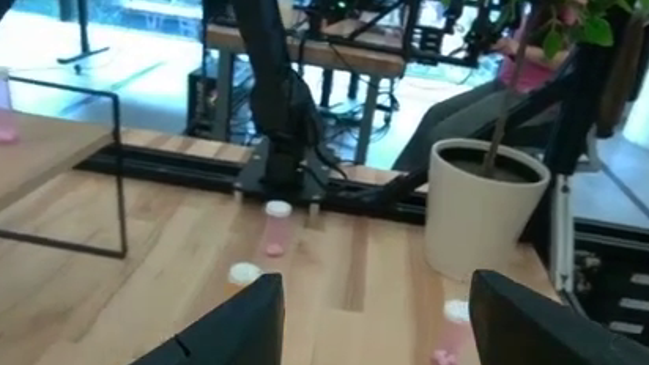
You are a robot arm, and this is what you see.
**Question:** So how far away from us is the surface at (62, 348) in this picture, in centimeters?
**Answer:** Approximately 42.2 centimeters.

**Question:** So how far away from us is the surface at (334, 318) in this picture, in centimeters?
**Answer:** Approximately 50.6 centimeters.

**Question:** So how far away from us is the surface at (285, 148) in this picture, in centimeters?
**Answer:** Approximately 69.7 centimeters.

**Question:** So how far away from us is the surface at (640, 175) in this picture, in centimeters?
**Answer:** Approximately 361.4 centimeters.

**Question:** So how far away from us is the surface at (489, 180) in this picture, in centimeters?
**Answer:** Approximately 53.5 centimeters.

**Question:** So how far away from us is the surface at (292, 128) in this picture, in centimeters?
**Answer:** Approximately 66.8 centimeters.

